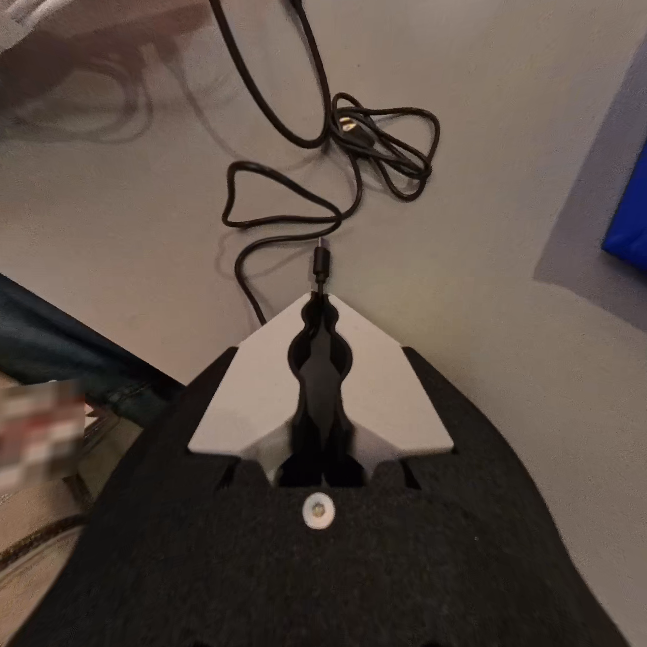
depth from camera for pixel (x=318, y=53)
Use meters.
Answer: It's roughly 0.181 m from the lens.
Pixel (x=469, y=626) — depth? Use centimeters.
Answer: Close to 3.8 cm.
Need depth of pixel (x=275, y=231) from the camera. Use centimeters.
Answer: Around 16.1 cm.
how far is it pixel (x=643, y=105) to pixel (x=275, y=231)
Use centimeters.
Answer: They're about 27.6 cm apart.
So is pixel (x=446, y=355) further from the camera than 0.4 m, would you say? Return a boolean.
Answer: false
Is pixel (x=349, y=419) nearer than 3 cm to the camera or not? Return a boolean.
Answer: false
